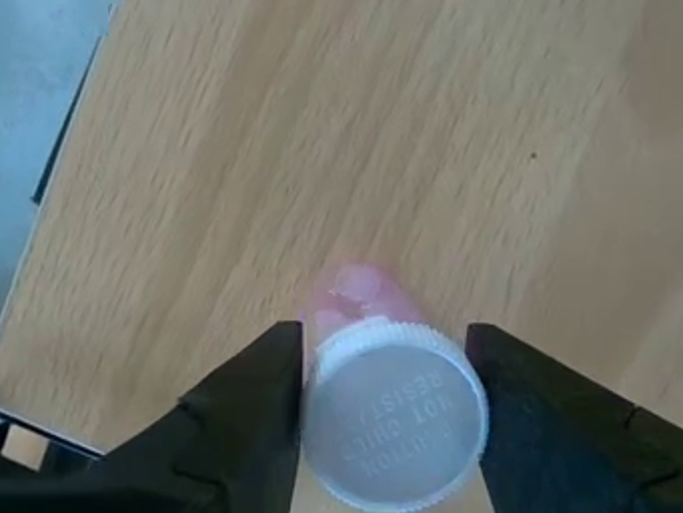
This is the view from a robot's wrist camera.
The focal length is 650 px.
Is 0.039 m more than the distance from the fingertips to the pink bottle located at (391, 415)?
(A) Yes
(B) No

(A)

